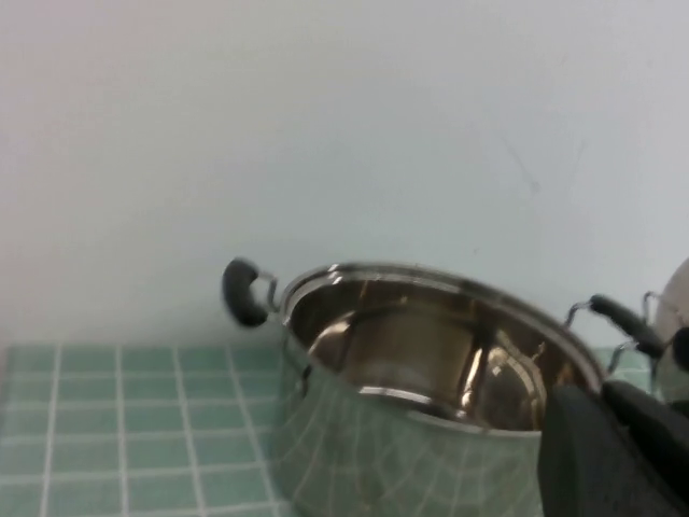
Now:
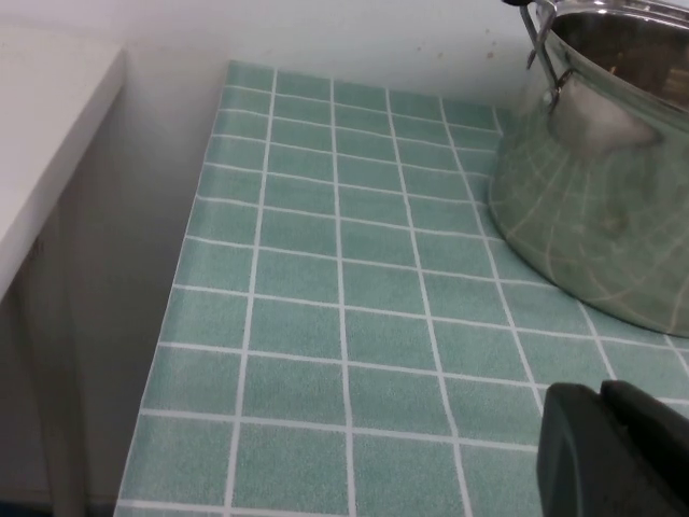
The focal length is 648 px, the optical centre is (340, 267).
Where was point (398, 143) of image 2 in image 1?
[188, 409]
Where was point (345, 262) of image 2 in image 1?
out of view
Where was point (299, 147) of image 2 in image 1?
[85, 436]
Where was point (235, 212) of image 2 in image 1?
out of view
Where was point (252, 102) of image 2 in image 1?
[33, 392]
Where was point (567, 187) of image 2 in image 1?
[330, 459]
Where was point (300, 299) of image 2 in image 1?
out of view
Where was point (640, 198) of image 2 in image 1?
[386, 468]
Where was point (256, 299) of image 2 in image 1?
out of view
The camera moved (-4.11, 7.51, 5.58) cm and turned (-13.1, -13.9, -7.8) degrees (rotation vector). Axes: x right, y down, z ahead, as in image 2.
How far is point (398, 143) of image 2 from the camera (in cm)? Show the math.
In image 1: (188, 409)
Lens distortion: small
With the camera's turn undone = (188, 409) rotated by (13.1, 13.9, 7.8) degrees = (342, 246)
Shift in y = 246 − 143 = 103 px
Pixels from centre = 246 − 267 = -21 px
Depth = (focal length × move down − pixels from centre × move ahead) / shift = (648 × 7.51 − (-21) × 5.58) / 103 = (4866.48 − (-117.18)) / 103 = 4983.66 / 103 = 48.4 cm
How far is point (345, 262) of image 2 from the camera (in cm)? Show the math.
In image 1: out of view, so can't triangulate
Estimated depth ≈ 37.2 cm
